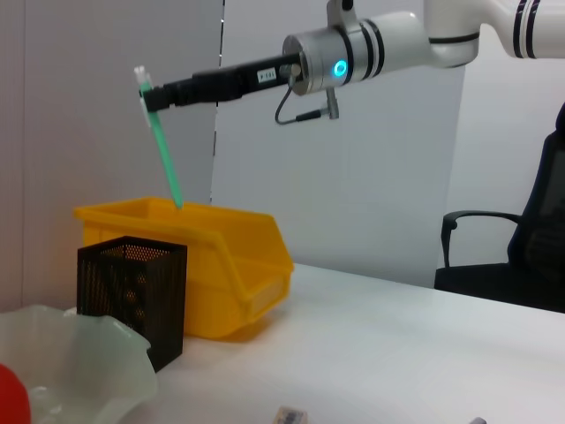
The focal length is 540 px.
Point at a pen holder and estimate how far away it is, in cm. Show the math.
Location: (132, 283)
Opposite edges: (77, 301), (184, 305)
Size in the image = √((184 - 77)² + (305 - 301)²) = 107 px
Real size ≈ 9.7 cm
Depth = focal length × real size / size in the image = 540 × 9.7 / 107 = 49.0 cm
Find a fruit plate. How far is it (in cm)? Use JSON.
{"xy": [79, 352], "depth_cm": 44.5}
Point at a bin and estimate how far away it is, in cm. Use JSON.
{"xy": [229, 256], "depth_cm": 53.3}
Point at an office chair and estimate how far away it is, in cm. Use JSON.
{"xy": [522, 248], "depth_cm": 218.2}
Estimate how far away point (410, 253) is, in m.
0.885
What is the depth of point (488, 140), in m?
2.411
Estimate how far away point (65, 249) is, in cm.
65.6
